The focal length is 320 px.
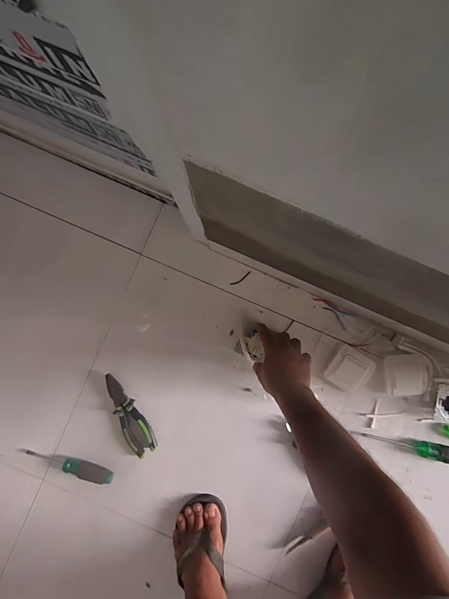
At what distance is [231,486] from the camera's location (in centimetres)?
66.2

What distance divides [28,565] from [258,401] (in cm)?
59.1

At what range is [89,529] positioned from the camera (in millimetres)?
688

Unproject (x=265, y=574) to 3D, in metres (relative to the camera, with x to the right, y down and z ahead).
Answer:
(0.084, 0.560, 0.659)

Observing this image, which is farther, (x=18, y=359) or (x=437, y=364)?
(x=18, y=359)

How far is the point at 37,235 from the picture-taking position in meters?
0.75

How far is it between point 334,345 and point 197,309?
0.29 metres

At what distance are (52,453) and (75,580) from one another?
0.956ft

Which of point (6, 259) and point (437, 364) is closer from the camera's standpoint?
point (437, 364)

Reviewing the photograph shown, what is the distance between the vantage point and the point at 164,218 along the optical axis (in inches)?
25.94

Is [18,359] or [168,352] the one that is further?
[18,359]

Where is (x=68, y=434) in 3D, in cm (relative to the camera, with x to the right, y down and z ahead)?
(-31.9, 27.7, 66.1)

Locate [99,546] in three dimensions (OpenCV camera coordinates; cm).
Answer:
(-26.8, 52.9, 69.3)

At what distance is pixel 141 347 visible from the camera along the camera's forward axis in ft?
2.18

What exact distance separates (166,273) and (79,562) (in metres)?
0.65

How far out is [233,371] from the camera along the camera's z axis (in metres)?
0.67

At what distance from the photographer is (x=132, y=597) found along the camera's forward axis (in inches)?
27.09

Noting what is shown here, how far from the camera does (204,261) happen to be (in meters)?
0.66

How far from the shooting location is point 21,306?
0.76 m

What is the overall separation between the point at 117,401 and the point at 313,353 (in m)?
0.41

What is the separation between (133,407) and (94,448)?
0.386 ft
